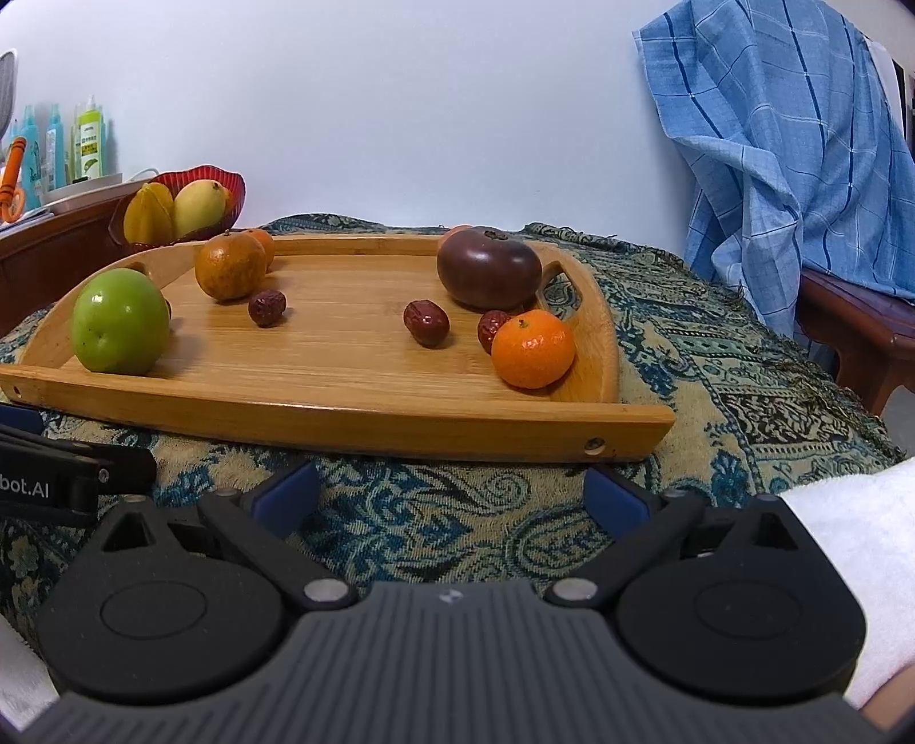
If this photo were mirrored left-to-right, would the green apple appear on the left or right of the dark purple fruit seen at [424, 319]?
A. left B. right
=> B
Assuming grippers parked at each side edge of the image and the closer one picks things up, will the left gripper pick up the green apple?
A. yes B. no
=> A
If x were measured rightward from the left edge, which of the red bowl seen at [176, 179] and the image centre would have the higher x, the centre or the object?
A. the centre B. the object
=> A
